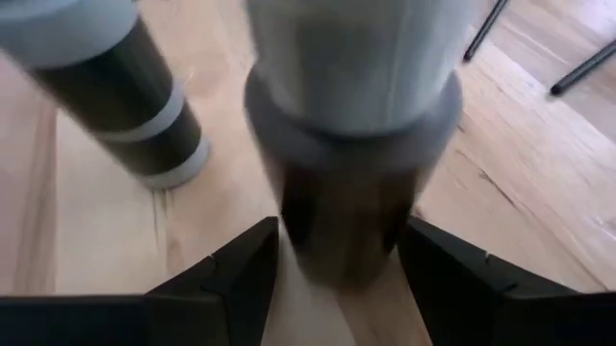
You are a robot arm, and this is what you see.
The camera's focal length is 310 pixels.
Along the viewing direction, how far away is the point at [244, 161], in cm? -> 14.1 centimeters
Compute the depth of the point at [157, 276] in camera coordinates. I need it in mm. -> 114 millimeters
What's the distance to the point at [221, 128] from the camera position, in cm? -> 15.3 centimeters
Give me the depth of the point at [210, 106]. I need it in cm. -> 16.2 centimeters
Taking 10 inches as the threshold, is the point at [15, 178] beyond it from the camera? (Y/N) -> N
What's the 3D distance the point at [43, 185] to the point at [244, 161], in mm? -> 92 millimeters
